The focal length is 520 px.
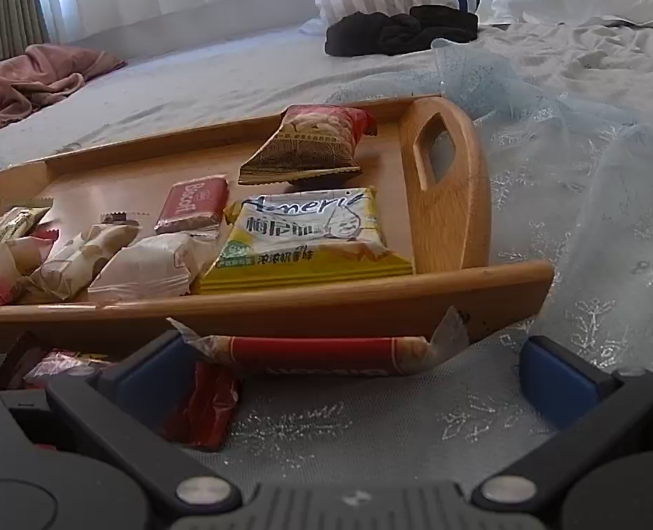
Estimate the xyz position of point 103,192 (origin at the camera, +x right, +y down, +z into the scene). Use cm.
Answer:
(-16.1, -4.9, 35.1)

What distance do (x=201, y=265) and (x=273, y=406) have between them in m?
0.068

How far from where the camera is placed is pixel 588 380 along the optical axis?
9.2 centimetres

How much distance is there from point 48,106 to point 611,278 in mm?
1249

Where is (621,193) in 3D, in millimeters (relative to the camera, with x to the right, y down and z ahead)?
(137, -31, 215)

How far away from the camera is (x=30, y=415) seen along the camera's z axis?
8.0cm

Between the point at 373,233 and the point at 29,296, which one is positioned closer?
the point at 373,233

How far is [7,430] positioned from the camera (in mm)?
67

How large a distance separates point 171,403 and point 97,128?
2.064 feet

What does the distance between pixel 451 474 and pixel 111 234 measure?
0.199 metres

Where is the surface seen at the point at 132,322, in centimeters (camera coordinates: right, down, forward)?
(-6.5, 2.0, 16.8)

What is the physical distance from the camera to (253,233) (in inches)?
7.89

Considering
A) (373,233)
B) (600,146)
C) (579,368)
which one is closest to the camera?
(579,368)

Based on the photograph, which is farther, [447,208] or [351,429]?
[447,208]

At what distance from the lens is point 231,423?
14.7 cm

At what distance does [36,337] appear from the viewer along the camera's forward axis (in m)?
0.176

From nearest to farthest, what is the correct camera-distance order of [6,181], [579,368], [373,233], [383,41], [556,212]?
1. [579,368]
2. [373,233]
3. [556,212]
4. [6,181]
5. [383,41]

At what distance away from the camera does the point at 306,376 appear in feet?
0.521

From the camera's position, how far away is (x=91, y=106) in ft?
2.809

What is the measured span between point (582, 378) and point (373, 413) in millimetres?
63

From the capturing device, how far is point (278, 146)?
0.878 ft

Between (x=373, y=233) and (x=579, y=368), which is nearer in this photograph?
(x=579, y=368)

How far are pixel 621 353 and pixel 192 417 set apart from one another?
0.125 meters
